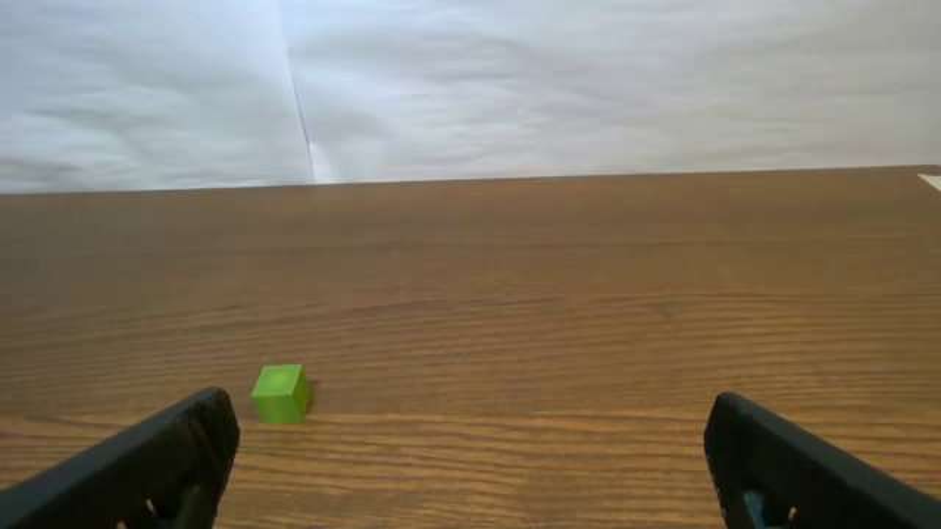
gripper lateral delta to the green cube: left by 12.3 cm
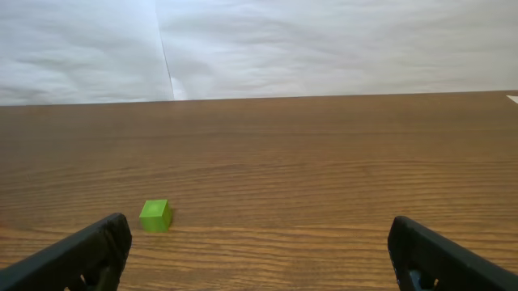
gripper lateral delta to the green cube: left by 12.1 cm
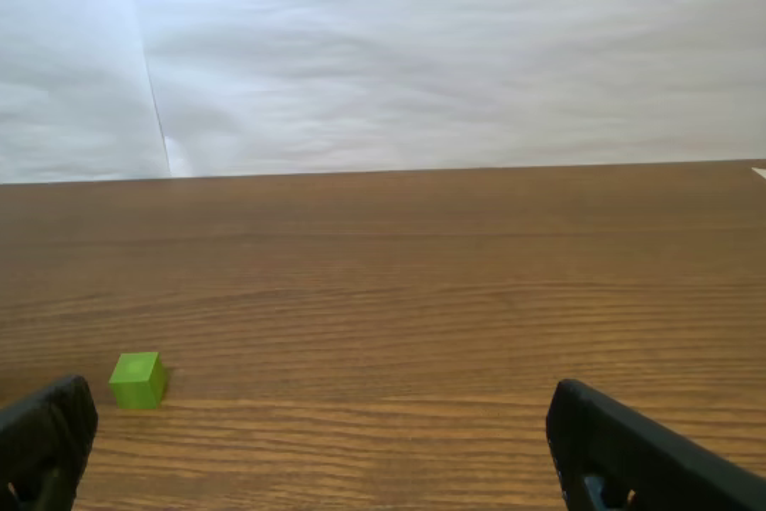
gripper lateral delta to the green cube: left by 12.3 cm
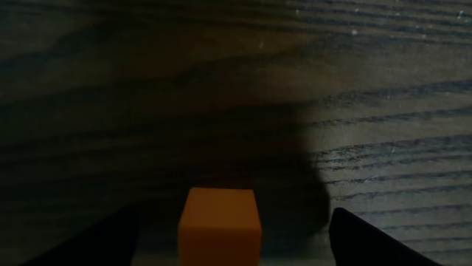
gripper lateral delta to the orange cube: left by 0.2 cm
